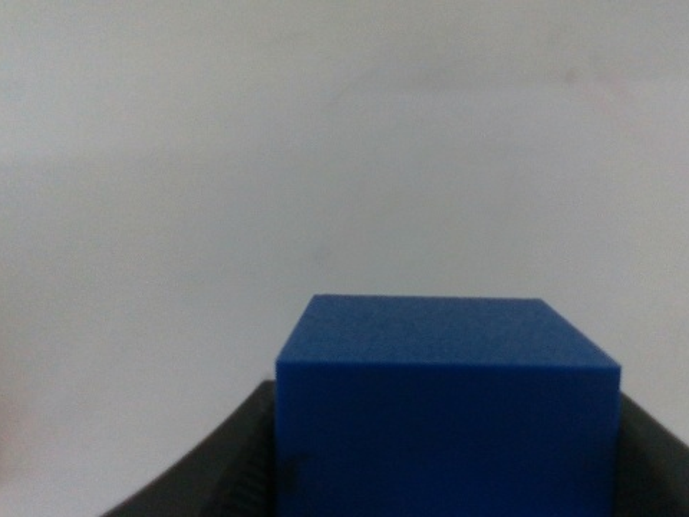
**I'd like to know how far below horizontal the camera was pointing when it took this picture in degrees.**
87°.

